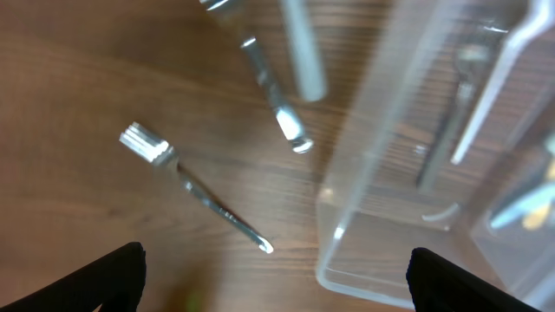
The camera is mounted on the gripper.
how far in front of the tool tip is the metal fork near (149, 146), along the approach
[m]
Approx. 0.177 m.
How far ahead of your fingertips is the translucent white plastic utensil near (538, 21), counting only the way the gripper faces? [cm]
The translucent white plastic utensil near (538, 21): 17.6 cm.
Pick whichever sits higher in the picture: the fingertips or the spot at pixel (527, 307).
In the picture, the fingertips appear higher than the spot at pixel (527, 307).
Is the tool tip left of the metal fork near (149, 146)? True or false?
false
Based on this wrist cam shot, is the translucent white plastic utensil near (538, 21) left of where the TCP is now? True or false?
false
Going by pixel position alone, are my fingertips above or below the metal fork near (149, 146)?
The fingertips appear below the metal fork near (149, 146) in the picture.
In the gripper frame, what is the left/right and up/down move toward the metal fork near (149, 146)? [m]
Move the gripper 0.124 m left and 0.039 m down.
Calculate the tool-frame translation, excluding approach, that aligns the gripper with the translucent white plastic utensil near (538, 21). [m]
Move 0.206 m right and 0.071 m up.
